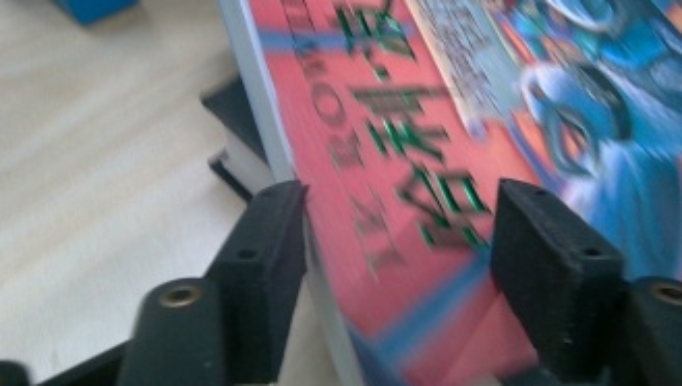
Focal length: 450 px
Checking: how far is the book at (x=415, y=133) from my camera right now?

13.1 cm

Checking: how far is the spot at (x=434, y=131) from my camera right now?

13.2 cm

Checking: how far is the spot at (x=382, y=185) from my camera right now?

12.3 cm

